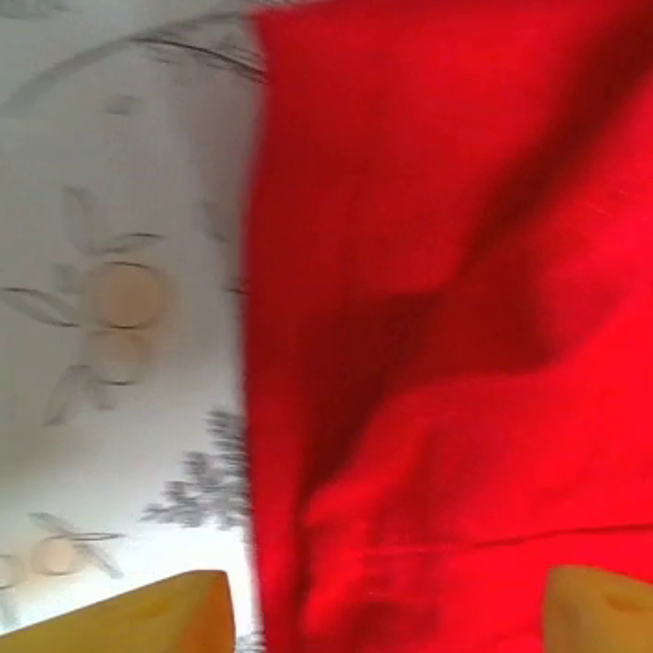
Pointing the fingers straight at the red cloth at pixel (604, 229) calls for a shift of 4 cm right and 4 cm up.
In the pointing direction, the distance still to close between the jaws and the red cloth at pixel (604, 229) is 5 cm.
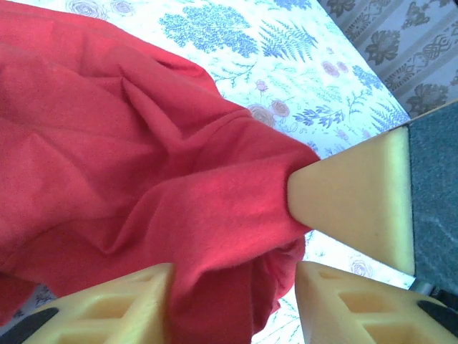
In the pointing direction, the distance still to close between the jaws and the red shirt at pixel (132, 170) is 10 cm.
